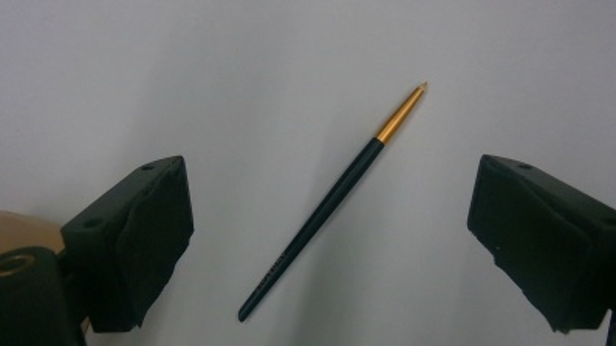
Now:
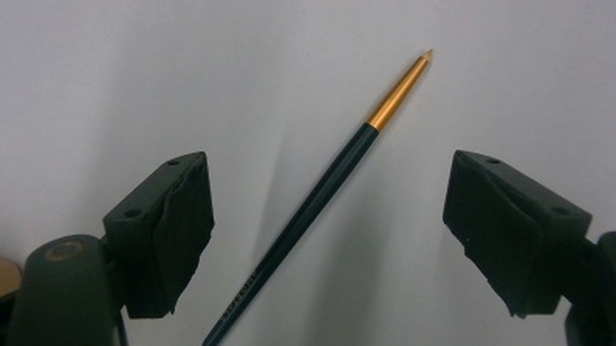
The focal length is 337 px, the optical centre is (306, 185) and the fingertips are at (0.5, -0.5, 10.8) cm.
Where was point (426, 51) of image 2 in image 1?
[422, 83]
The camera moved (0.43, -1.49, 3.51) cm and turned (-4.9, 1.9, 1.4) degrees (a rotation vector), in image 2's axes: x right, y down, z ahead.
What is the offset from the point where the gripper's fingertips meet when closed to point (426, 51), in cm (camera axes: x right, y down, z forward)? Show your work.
Same point in image 1: (422, 83)
Lens distortion: small
Corrected for the turn = (422, 83) rotated by (4.9, -1.9, -1.4) degrees = (410, 49)
Shift in x = 410 - 426 = -16 px
Pixels from centre = 410 - 306 = 104 px
Depth = (focal length * move right - pixels from centre * move ahead) / shift = (337 * 0.43 - 104 * 3.51) / (-16) = (144.91 - 365.04) / (-16) = -220.13 / (-16) = 13.8 cm
Right of the camera = (x - centre x) * depth / focal length = (426 - 306) * 13.8 / 337 = 4.9 cm
Down from the camera = (y - centre y) * depth / focal length = (51 - 185) * 13.8 / 337 = -5.5 cm
From the fingertips = (right, down, depth) - fingertips = (4.9, -5.5, 13.8) - (0.5, -0.5, 10.8) = (4.4, -5.0, 3.0) cm
Between the fingers? no
